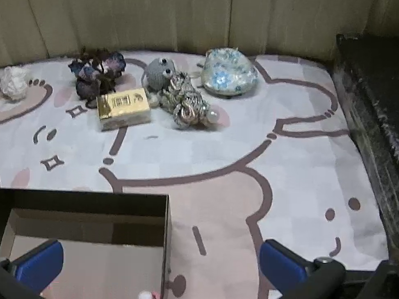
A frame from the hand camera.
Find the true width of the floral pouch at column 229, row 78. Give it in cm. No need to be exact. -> roughly 9 cm
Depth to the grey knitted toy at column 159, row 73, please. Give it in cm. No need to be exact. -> roughly 44 cm
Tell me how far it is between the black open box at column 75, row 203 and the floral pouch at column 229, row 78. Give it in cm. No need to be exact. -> roughly 29 cm
